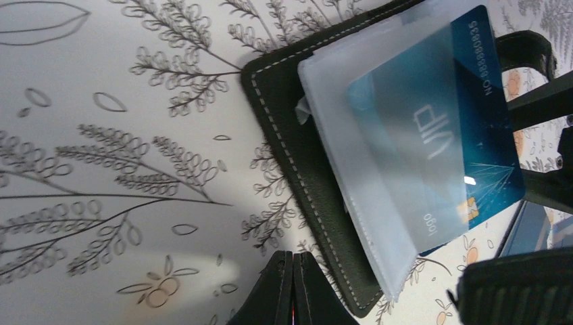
### Is the blue VIP card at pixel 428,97 too broad to fit between fingers with a 0.03 metres opening?
[A] No [B] Yes
B

### what's the camera-frame offset from the black card holder at pixel 269,74 to the blue VIP card at pixel 428,97 (left/right, up/down, forward/back)?
[A] right by 0.054 metres, down by 0.004 metres and forward by 0.013 metres [B] left by 0.054 metres, down by 0.004 metres and forward by 0.013 metres
A

